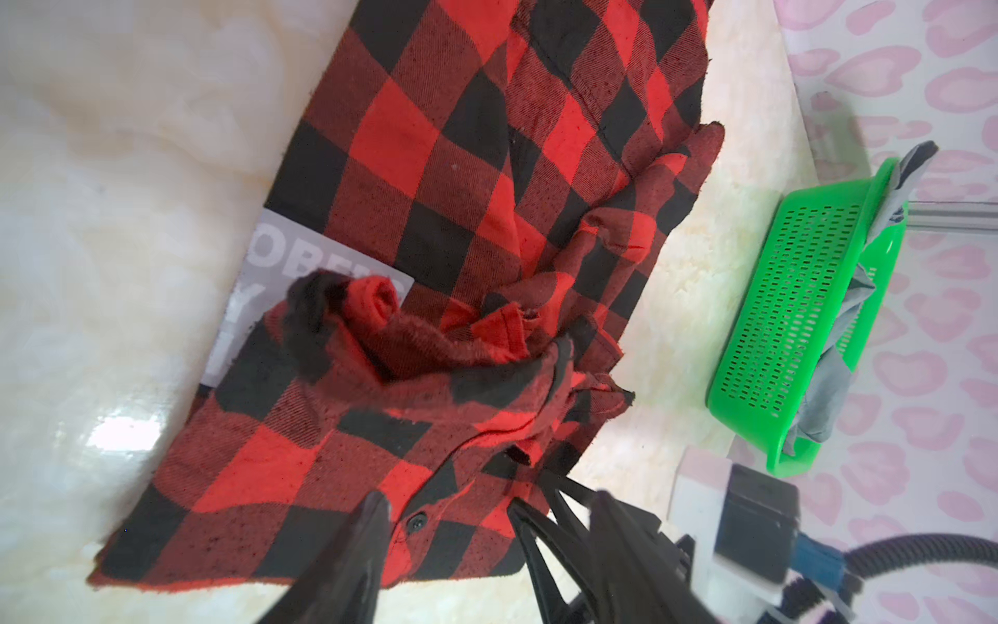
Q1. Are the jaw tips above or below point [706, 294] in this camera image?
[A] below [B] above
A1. A

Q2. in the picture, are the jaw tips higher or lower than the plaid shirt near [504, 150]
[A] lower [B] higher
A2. A

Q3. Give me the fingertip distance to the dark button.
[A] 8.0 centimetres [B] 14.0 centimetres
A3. B

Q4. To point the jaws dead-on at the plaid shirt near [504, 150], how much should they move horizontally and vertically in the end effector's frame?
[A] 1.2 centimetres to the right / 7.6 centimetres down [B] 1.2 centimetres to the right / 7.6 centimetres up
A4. B

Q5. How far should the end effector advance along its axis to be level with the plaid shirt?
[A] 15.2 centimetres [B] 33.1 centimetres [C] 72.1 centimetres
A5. A

